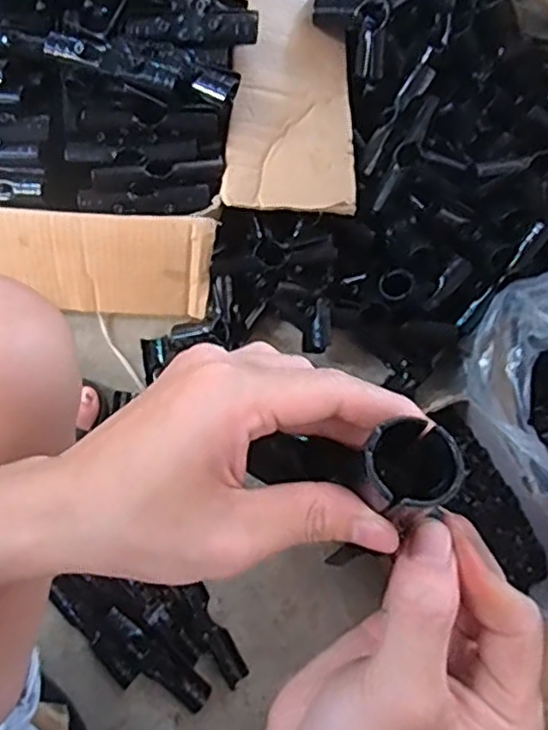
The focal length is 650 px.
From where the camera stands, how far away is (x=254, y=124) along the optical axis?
2.175 feet

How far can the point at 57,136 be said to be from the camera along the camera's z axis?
1.991ft

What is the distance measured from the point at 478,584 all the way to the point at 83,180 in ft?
1.688

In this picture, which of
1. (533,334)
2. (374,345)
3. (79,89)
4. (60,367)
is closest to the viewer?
(60,367)

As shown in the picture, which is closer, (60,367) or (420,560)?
(420,560)

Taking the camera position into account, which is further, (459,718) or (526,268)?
(526,268)

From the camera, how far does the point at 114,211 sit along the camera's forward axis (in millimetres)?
627

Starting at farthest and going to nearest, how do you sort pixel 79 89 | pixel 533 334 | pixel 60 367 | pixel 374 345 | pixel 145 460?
1. pixel 374 345
2. pixel 533 334
3. pixel 79 89
4. pixel 60 367
5. pixel 145 460

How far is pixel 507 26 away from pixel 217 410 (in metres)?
0.658

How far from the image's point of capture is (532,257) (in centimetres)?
70.4

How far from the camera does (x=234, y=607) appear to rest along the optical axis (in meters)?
0.711

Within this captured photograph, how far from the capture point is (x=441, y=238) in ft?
2.341

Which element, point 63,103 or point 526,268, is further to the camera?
point 526,268

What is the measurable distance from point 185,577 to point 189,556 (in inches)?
0.41

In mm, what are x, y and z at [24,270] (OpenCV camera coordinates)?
(-269, -102, 668)

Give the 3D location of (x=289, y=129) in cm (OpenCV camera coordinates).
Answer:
(1.4, -25.0, 67.8)

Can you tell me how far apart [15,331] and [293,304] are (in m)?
0.427

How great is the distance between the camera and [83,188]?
0.616m

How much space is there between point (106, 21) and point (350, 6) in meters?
0.263

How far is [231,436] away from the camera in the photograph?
229 mm

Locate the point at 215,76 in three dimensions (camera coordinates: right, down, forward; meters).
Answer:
(-0.058, -0.280, 0.609)

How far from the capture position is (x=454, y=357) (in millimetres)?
766

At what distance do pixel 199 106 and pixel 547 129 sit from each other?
0.373 metres
